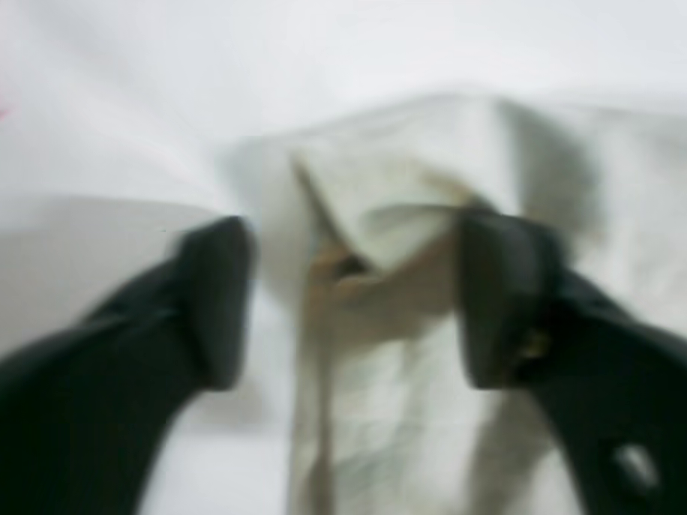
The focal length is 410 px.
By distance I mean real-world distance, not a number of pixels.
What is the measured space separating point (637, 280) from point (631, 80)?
0.069 m

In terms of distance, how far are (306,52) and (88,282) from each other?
0.354 ft

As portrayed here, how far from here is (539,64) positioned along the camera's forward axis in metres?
0.133

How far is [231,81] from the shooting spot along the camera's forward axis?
134mm

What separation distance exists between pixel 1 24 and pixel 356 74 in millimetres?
109

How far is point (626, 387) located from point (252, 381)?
0.404 ft

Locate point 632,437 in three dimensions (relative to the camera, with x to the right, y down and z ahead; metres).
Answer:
(0.047, 0.029, 0.062)

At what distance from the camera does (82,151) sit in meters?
0.137

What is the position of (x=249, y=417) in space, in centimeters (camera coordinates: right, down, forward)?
(-3.5, 6.1, 15.6)

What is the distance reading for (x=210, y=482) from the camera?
0.160 m

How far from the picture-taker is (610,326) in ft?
0.217

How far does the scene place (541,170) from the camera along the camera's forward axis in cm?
13.4

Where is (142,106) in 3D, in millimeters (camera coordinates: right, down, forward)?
(-64, -49, 135)

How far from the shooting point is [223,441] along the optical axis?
6.20 inches

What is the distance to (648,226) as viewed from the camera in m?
0.136

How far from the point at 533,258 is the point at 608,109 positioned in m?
0.089

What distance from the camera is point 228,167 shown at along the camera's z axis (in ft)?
0.454

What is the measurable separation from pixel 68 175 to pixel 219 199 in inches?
1.93
